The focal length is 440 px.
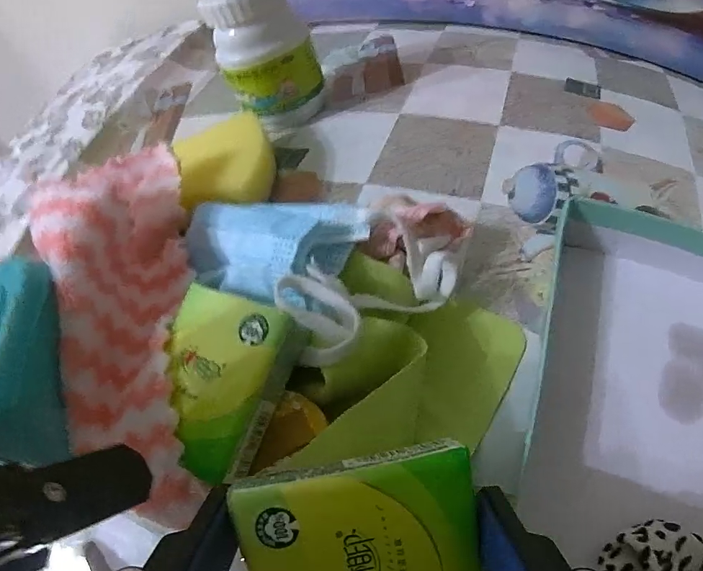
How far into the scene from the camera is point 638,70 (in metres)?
0.268

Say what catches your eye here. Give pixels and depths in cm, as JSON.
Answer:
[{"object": "white bottle", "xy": [265, 60], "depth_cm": 23.9}, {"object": "pink zigzag cloth", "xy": [113, 298], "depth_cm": 16.3}, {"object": "yellow sponge", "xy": [224, 170], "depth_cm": 22.8}, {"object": "counter", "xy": [487, 105], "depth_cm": 26.2}, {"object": "lime cloth", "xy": [444, 371], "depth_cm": 17.2}]

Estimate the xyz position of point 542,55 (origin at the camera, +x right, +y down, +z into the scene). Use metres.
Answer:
(0.144, -0.186, 0.289)

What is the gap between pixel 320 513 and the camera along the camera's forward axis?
3.72 inches

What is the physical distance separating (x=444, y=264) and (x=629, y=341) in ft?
0.281

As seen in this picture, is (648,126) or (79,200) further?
(648,126)

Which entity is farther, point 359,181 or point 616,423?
point 359,181

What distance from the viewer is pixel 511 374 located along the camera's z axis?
166mm

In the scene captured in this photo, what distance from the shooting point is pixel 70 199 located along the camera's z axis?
0.161m

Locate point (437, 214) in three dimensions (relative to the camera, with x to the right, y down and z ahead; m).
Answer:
(0.035, -0.030, 0.178)

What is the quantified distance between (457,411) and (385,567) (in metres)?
0.078

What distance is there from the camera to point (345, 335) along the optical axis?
148 mm

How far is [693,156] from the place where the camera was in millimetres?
210

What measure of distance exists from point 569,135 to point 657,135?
0.215 feet

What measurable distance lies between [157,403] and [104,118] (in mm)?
387

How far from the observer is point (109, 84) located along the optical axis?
0.450m

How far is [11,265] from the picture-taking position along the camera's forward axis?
142 mm

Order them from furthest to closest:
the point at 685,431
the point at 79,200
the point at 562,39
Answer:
1. the point at 562,39
2. the point at 79,200
3. the point at 685,431
